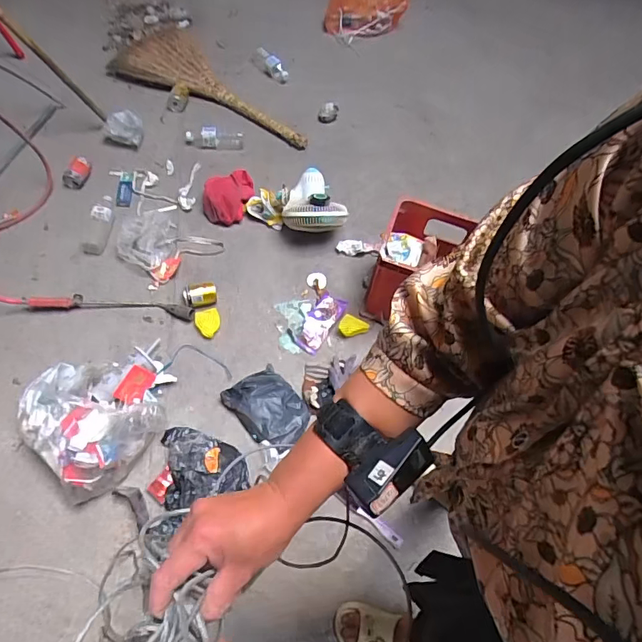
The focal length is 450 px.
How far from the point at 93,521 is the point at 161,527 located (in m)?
0.16

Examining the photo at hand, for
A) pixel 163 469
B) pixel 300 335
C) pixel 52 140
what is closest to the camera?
pixel 163 469

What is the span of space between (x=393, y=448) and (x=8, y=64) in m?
1.64

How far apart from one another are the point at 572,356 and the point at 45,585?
1.17m

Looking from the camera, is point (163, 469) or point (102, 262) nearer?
point (163, 469)

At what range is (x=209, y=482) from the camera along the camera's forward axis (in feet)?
3.55

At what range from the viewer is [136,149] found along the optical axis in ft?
4.97

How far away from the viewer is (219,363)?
4.112 feet

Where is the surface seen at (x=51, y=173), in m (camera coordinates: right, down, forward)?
(-0.805, -0.440, 1.352)

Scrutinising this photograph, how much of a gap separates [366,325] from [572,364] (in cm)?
109.8

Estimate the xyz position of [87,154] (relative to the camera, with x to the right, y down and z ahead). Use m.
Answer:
(-0.753, -0.535, 1.458)

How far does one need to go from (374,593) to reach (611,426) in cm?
101.1

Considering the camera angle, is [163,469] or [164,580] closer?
[164,580]

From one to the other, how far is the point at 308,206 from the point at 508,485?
1.19m

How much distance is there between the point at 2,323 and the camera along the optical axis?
1191 millimetres

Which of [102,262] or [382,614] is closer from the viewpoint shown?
[382,614]

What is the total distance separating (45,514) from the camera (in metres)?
1.02

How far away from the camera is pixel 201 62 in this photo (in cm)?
168.4

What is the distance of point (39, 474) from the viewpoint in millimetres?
1059

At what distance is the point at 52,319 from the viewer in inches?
48.70

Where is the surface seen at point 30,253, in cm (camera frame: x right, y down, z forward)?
(-84.2, -19.7, 131.1)

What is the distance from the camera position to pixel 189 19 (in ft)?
5.60

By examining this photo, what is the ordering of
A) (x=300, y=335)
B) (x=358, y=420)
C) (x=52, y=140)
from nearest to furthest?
(x=358, y=420)
(x=300, y=335)
(x=52, y=140)
